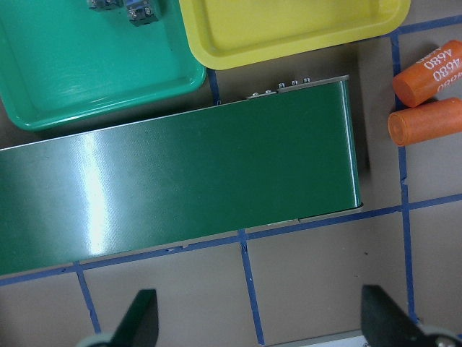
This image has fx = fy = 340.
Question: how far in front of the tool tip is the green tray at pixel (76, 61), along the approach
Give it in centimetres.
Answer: 27.9 cm.

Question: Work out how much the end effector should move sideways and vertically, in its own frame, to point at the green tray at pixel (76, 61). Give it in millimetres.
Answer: 209 mm to the left, then 168 mm up.

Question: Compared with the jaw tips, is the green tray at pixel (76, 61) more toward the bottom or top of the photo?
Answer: Top.

